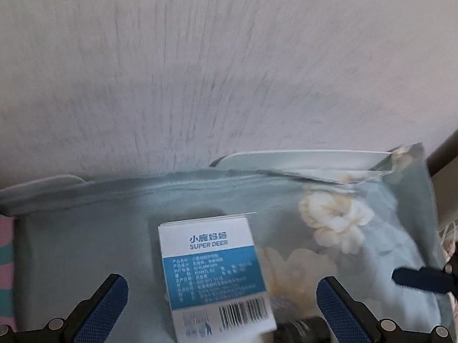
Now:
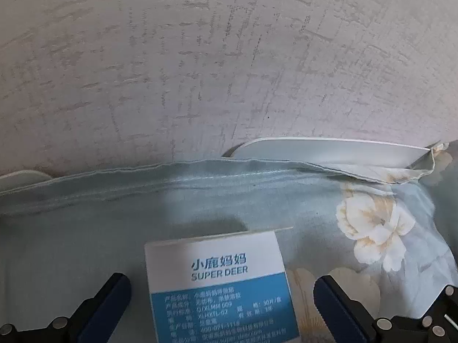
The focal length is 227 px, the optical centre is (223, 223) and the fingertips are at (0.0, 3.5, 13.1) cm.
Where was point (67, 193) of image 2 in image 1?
[94, 193]
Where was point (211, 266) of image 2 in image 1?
[203, 240]
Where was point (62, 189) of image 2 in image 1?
[91, 190]
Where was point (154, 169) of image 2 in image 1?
[162, 176]
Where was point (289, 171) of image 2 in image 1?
[260, 175]
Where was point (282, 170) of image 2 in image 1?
[255, 175]
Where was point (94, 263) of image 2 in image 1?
[115, 246]
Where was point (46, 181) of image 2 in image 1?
[79, 184]
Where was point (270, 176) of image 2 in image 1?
[246, 179]
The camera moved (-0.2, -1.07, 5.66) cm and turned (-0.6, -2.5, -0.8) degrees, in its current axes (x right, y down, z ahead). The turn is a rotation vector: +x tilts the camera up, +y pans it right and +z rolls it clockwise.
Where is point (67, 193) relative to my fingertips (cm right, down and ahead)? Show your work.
Match in image 1: (94, 193)
Lens distortion: too large to triangulate
Depth ≈ 13.1 cm
Right of the camera ≈ -11.0 cm
Down from the camera ≈ -2.1 cm
From the fingertips = (right, down, depth) - fingertips = (-11.0, -2.1, 13.1) - (0.0, 3.5, 13.1) = (-11.0, -5.6, 0.0) cm
Would closing now pinch that exact spot? no
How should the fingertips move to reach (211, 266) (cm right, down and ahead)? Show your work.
Match in image 1: (203, 240)
Lens distortion: small
Without the rotation = (203, 240) rotated by (0.6, 2.5, 0.8) degrees = (213, 237)
Shift in y = 237 - 266 = -29 px
Pixels from centre = 237 - 223 = 14 px
Depth = (focal length × move down - pixels from centre × move ahead) / shift = (227 × (-1.07) - 14 × 5.66) / (-29) = (-242.89 - 79.24) / (-29) = -322.13 / (-29) = 11.1 cm
Right of the camera = (x - centre x) × depth / focal length = (211 - 223) × 11.1 / 227 = -0.6 cm
Down from the camera = (y - centre y) × depth / focal length = (266 - 223) × 11.1 / 227 = 2.1 cm
From the fingertips = (right, down, depth) - fingertips = (-0.6, 2.1, 11.1) - (0.0, 3.5, 13.1) = (-0.6, -1.4, -2.0) cm
Would closing now pinch that exact spot? no
